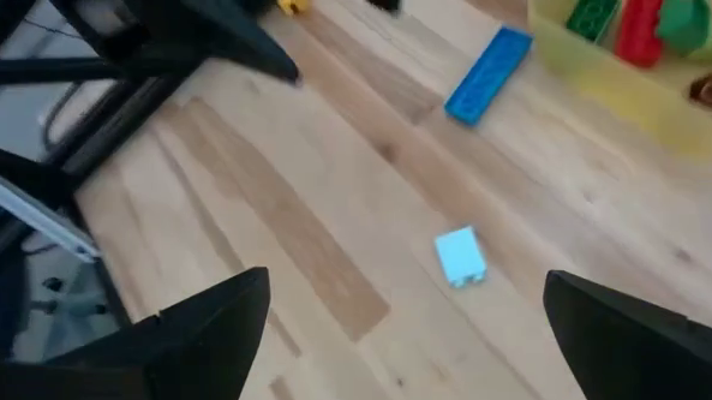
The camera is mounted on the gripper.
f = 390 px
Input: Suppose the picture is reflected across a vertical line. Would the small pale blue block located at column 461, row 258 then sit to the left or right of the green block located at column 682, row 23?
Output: right
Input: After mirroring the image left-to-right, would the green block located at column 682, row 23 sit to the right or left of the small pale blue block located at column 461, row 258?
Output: left
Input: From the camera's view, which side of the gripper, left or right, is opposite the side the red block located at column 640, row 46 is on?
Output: left
